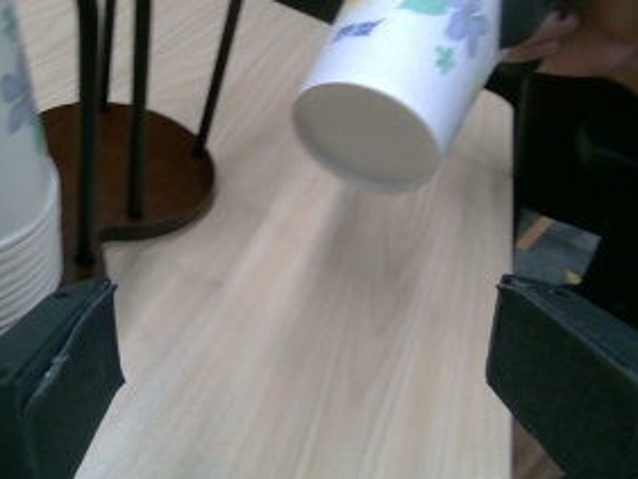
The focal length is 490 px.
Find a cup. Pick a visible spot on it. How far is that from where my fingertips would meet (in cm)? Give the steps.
Where the fingertips would meet: pixel (299, 305), depth: about 11.4 cm
Cup: pixel (407, 57), depth: about 14.7 cm
Forward = object depth - fingertip depth = 14.7 - 11.4 = 3.3 cm
Right of the fingertips: about 3.6 cm
Down from the fingertips: about -7.2 cm
Straight-line distance = sqrt(forward^2 + right^2 + down^2) = sqrt(3.3^2 + 3.6^2 + (-7.2)^2) = 8.7 cm
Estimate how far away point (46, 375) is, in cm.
7.0
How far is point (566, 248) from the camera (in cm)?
155.7
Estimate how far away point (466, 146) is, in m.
0.40
